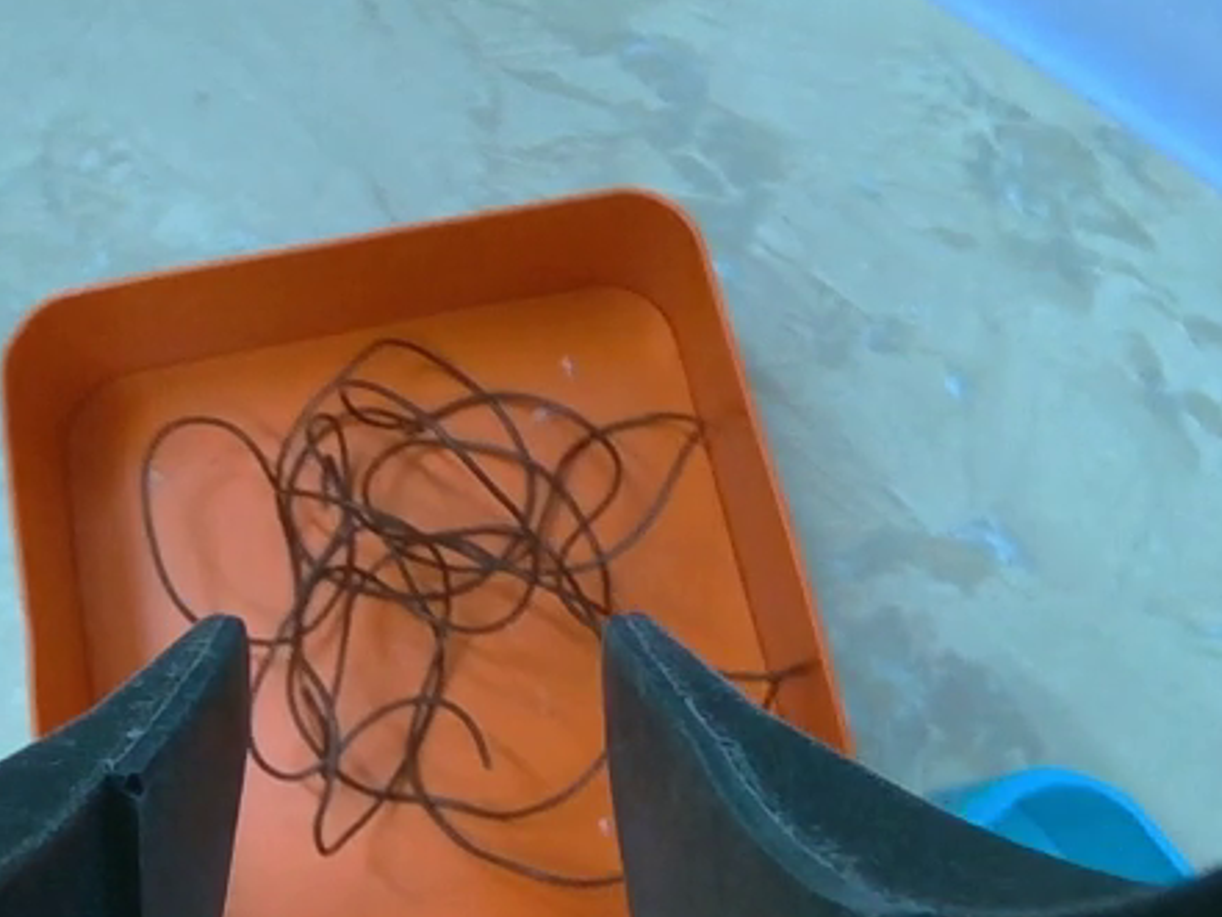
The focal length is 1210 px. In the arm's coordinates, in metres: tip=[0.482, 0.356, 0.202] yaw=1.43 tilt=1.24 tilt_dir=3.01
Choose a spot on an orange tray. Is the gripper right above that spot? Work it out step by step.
Orange tray: pixel (555, 292)
Going straight down, the gripper lands at: (451, 799)
Offset right in the picture ~ 0.033 m
Offset up in the picture ~ 0.148 m
Picture right, in the arm's axes = (cos(yaw), sin(yaw)) = (cos(1.43), sin(1.43)) = (0.140, 0.990)
Picture up, in the arm's axes = (-sin(yaw), cos(yaw)) = (-0.990, 0.140)
Move = offset right * picture right + offset up * picture up = 0.033 * (0.140, 0.990) + 0.148 * (-0.990, 0.140) = (-0.142, 0.053) m
New position = tip + move = (0.482, 0.356) + (-0.142, 0.053) = (0.340, 0.409) m
Length of the move = sqrt((-0.142)**2 + 0.053**2) = 0.152 m
Lined up (within 0.02 m)? 0.152 >= 0.02, so no
